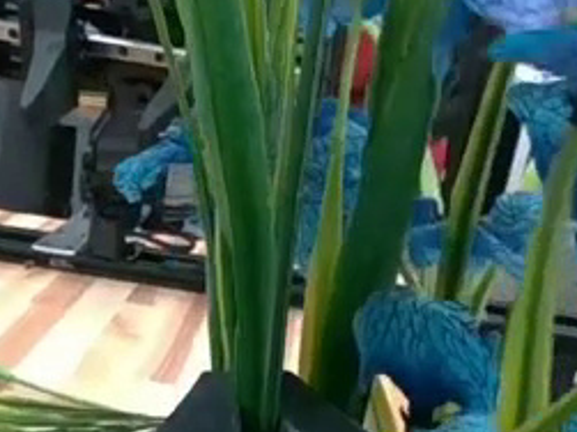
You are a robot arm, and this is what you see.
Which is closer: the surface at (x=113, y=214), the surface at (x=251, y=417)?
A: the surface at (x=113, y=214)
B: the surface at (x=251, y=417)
B
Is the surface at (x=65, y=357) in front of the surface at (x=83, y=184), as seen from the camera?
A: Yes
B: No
A
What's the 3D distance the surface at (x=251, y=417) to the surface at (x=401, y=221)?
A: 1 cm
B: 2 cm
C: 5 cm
C
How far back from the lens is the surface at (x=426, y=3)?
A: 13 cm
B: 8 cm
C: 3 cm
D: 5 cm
A
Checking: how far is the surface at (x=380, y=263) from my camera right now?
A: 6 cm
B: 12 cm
B
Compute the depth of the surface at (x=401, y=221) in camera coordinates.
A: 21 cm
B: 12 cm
B
